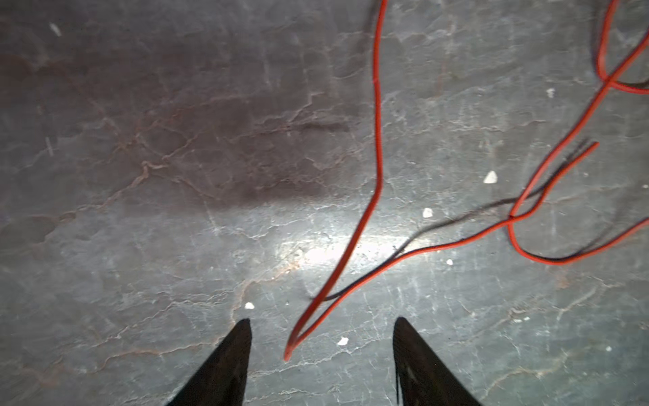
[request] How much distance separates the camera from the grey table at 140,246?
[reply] approximately 5.9 inches
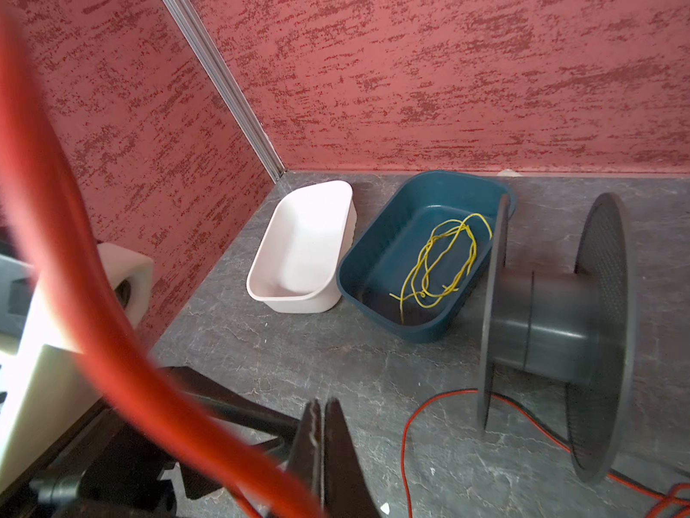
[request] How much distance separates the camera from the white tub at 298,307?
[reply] approximately 17.7 inches
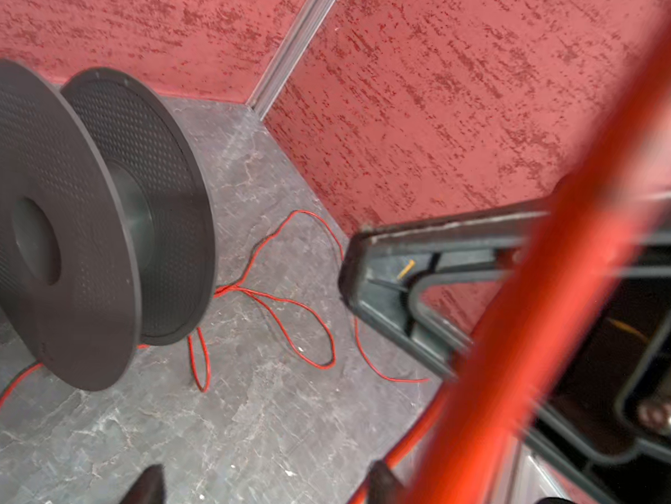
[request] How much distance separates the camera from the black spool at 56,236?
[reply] approximately 7.7 inches
